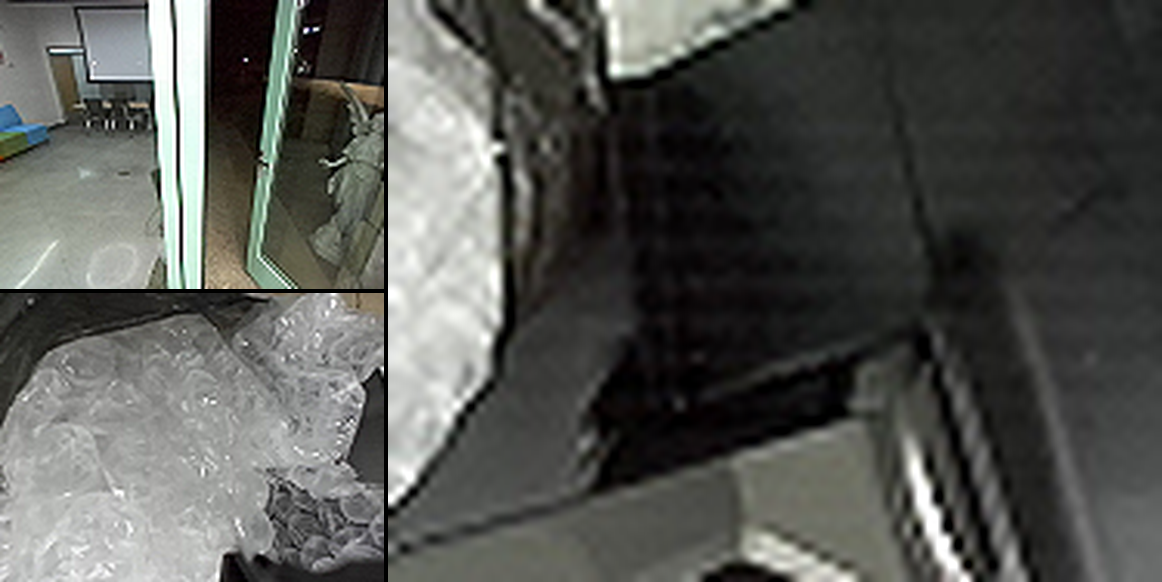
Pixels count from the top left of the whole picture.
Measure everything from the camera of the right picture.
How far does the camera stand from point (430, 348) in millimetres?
356

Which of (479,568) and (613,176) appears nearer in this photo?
(479,568)

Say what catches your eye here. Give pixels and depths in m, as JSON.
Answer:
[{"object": "bar", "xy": [564, 558], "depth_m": 0.212}]

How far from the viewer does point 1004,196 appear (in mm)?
421

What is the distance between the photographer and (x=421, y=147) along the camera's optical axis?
1.135ft

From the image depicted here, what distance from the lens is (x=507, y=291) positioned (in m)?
0.38

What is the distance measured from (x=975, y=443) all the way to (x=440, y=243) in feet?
0.79

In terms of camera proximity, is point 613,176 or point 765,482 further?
point 613,176

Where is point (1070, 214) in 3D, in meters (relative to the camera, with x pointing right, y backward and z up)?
(0.144, -0.405, 0.037)

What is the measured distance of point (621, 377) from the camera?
0.54 meters

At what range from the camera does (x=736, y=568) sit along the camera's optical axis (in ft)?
0.98

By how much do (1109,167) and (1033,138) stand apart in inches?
1.63

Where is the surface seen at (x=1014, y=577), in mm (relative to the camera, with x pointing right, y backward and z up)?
(108, -383, -130)

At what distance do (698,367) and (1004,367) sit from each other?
19.0 cm

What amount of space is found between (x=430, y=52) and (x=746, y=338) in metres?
0.23

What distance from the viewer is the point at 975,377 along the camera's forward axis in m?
0.41

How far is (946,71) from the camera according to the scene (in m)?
0.45
